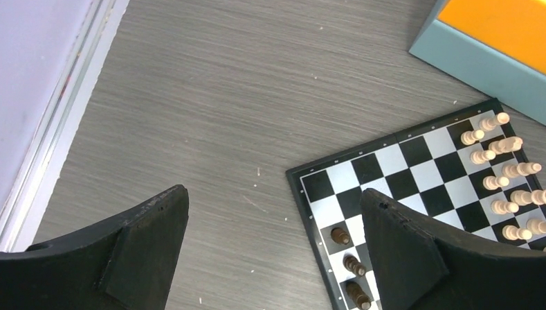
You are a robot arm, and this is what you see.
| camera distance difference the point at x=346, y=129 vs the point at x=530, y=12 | 0.122 meters. |
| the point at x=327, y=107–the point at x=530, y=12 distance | 0.213 meters. |
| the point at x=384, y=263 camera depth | 0.115 meters. |
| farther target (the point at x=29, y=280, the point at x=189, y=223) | The point at x=189, y=223. |
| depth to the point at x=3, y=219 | 0.407 meters. |
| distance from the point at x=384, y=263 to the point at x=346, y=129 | 0.282 meters. |
